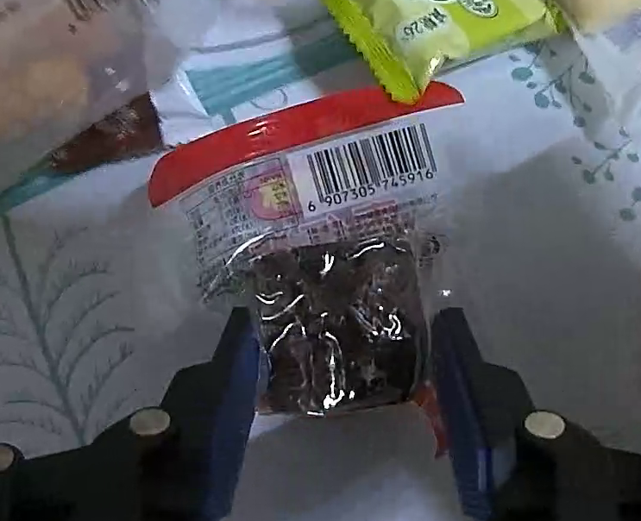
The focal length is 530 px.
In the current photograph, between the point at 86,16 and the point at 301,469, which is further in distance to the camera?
the point at 301,469

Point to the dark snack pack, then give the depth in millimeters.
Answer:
[333, 297], 120 millimeters

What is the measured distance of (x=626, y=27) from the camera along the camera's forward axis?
152mm

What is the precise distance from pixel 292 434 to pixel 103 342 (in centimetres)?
5.6

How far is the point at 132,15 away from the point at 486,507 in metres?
0.12

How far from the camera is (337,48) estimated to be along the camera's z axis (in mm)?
149

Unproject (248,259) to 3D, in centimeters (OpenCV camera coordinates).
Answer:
(-1.7, 0.0, 12.7)

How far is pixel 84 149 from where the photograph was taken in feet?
0.45

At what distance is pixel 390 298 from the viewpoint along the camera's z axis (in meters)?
0.12

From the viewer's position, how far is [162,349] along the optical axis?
0.14 meters

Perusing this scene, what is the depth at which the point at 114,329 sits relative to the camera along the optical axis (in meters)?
0.14

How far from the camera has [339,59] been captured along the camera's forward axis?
149 mm

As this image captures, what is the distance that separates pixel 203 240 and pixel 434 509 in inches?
3.64

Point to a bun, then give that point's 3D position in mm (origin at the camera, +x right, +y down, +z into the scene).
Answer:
(14, 64), at (-72, -43, 103)

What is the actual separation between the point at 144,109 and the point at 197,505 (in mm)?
105

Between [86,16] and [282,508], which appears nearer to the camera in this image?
[86,16]

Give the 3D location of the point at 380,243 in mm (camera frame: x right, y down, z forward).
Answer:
(14, -4, 125)

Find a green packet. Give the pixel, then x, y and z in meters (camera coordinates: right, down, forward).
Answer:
(436, 3), at (0.031, -0.068, 0.128)

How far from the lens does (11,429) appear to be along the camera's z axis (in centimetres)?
13.1
